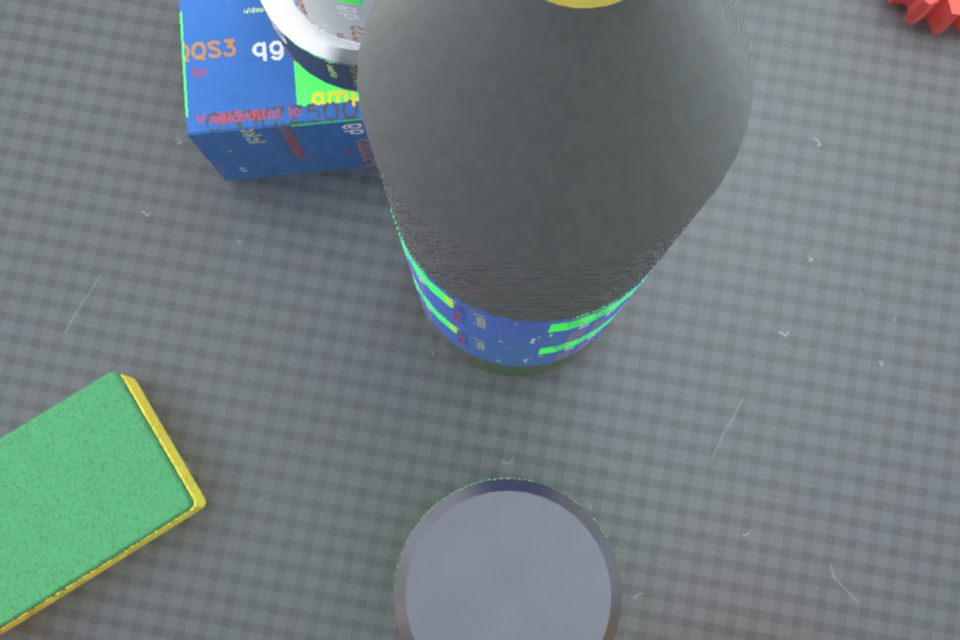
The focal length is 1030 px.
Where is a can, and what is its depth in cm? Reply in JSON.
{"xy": [507, 568], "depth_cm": 33.2}
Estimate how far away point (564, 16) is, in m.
0.168
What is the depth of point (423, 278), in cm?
31.7
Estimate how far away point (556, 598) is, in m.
0.330
